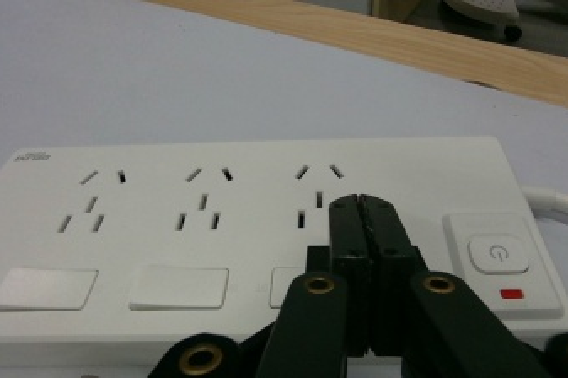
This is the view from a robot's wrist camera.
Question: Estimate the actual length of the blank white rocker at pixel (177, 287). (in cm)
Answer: Looks like 3.0 cm.

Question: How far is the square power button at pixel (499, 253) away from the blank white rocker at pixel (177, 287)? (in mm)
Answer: Straight line: 104 mm.

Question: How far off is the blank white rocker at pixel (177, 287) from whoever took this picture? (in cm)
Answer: Looks like 11.6 cm.

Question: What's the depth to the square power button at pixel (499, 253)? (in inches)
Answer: About 4.6 in.

